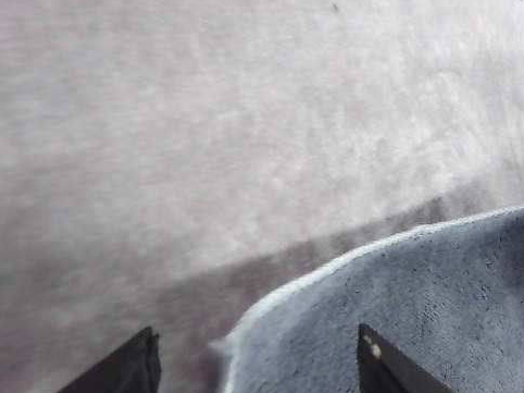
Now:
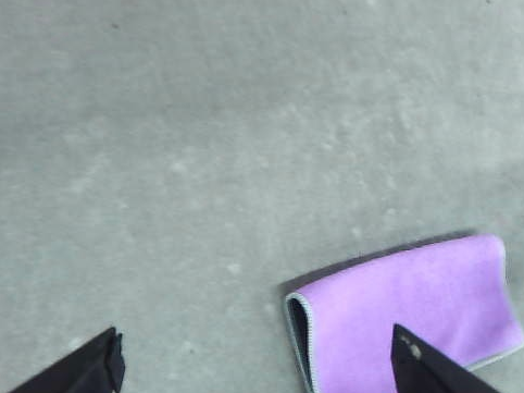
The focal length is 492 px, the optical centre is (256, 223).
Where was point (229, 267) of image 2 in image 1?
out of view
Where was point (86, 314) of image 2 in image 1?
out of view
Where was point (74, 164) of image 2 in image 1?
out of view
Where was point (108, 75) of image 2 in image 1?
out of view
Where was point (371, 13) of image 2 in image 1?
[376, 9]
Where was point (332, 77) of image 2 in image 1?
[322, 142]
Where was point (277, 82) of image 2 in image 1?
[212, 165]
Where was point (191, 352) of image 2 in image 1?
out of view
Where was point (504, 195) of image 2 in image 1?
out of view
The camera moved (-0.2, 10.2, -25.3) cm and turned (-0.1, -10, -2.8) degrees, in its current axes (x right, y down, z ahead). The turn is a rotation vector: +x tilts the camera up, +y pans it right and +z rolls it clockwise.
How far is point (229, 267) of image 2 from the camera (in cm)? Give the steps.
Same point in image 1: out of view, so can't triangulate
Depth by eye ≈ 38.6 cm
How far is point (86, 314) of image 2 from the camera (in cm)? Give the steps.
Same point in image 1: out of view, so can't triangulate
Depth by eye ≈ 33.3 cm
